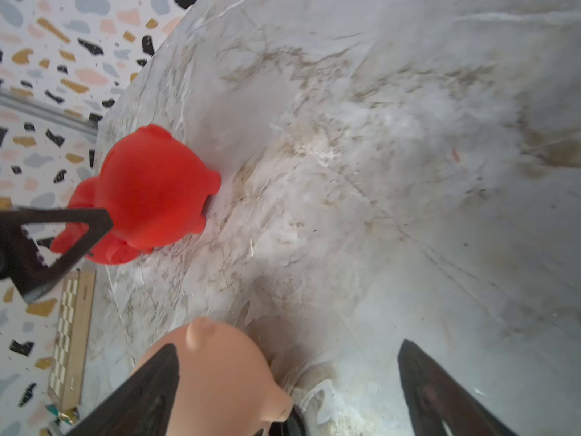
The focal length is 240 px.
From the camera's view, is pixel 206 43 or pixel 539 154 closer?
pixel 539 154

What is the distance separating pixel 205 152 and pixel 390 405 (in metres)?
0.304

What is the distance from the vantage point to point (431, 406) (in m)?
0.078

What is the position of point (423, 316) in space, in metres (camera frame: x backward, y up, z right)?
(-0.144, -0.054, 0.078)

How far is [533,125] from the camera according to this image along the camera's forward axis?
0.126m

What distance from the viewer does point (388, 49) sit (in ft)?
0.592

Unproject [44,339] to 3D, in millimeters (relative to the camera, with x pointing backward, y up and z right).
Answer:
(-601, -280, -607)

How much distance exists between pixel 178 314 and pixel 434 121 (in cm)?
32.2

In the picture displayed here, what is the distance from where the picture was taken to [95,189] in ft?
0.787

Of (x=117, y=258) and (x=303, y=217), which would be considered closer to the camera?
(x=303, y=217)

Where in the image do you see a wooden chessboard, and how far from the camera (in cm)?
(71, 340), 47.7 cm

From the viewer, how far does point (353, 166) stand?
0.185m

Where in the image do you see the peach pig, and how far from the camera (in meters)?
(220, 377), 0.151 meters

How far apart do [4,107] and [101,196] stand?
27.52 inches

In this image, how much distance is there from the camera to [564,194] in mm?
116

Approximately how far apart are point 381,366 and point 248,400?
0.277 ft

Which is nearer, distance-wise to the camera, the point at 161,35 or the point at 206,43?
the point at 206,43

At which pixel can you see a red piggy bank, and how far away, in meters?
[153,188], 0.226 meters

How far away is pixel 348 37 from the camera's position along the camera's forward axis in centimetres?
20.4

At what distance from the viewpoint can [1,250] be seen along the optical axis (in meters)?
0.162
